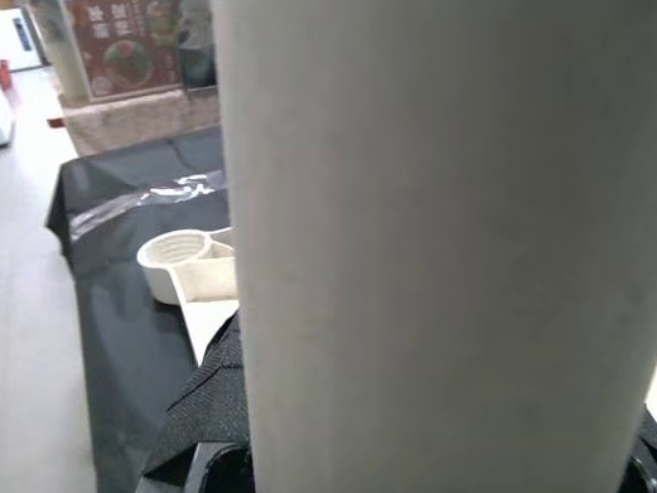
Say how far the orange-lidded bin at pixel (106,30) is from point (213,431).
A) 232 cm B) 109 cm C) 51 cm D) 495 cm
B) 109 cm
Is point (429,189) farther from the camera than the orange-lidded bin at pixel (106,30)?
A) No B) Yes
A) No
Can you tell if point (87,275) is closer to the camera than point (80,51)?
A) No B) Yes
B) Yes
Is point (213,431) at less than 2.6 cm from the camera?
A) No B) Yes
A) No
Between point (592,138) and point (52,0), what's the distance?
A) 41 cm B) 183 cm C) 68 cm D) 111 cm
D) 111 cm
